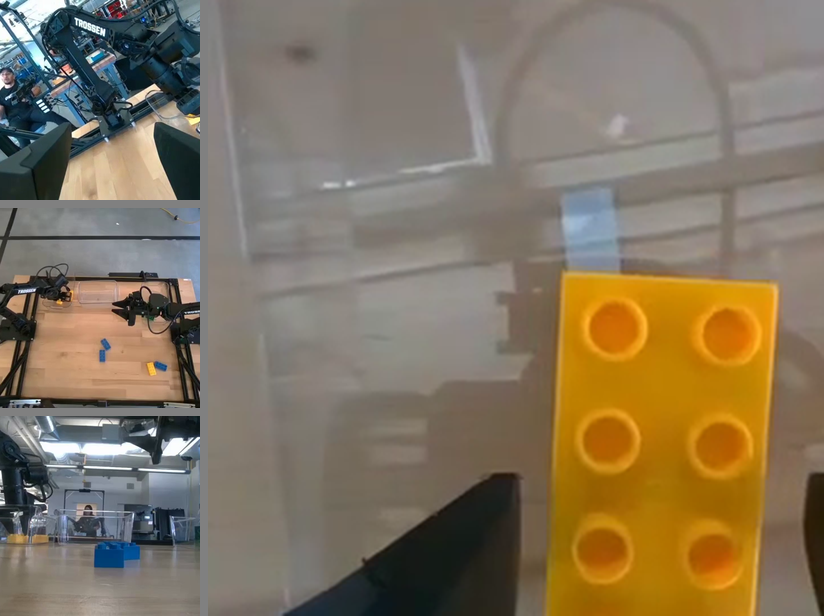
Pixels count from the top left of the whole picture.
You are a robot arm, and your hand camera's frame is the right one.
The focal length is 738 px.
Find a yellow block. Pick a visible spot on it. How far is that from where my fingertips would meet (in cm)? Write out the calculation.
Where the fingertips would meet: at (658, 515), depth ≈ 11.0 cm
Yellow block: at (656, 482), depth ≈ 10.9 cm
Forward = object depth - fingertip depth = 10.9 - 11.0 = -0.1 cm
Right of the fingertips ≈ 0.0 cm
Down from the fingertips ≈ -0.5 cm
Total distance = sqrt(forward^2 + right^2 + down^2) = sqrt((-0.1)^2 + 0.0^2 + (-0.5)^2) = 0.5 cm
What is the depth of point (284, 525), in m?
0.141
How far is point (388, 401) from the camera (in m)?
0.141
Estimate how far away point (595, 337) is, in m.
0.112
